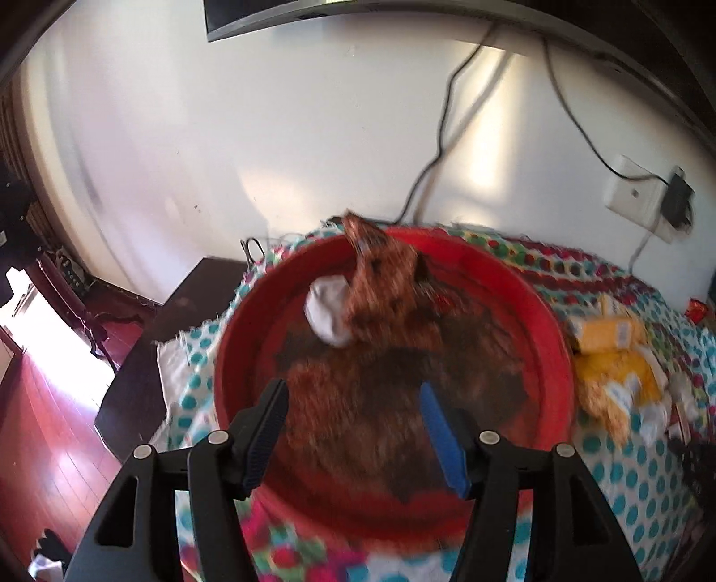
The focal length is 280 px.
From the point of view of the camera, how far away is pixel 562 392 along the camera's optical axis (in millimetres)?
183

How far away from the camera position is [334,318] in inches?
9.00

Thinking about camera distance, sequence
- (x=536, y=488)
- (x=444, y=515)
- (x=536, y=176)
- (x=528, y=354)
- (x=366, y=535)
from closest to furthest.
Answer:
1. (x=536, y=488)
2. (x=366, y=535)
3. (x=444, y=515)
4. (x=528, y=354)
5. (x=536, y=176)

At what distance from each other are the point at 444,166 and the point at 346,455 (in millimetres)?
346

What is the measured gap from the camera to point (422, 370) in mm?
239

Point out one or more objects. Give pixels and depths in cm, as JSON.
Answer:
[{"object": "red round tray", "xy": [555, 354], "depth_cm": 21.1}, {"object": "white wad", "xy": [329, 309], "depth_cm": 23.1}, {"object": "brown snack packet", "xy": [385, 278], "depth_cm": 21.6}]

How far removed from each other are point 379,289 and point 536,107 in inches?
11.64

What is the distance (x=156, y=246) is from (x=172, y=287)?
204mm

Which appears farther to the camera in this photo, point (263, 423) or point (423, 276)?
point (423, 276)

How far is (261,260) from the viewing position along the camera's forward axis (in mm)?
427

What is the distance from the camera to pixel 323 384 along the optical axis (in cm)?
23.4

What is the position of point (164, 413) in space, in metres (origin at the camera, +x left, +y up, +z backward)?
(0.312, -0.173, -0.352)

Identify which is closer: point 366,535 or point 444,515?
point 366,535

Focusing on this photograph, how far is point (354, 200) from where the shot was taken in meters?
0.395

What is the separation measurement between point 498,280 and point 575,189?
18.4 centimetres

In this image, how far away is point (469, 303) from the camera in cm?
28.7

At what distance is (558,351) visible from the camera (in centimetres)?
20.8

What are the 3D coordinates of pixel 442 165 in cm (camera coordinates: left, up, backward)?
(-11.8, 18.7, -31.1)
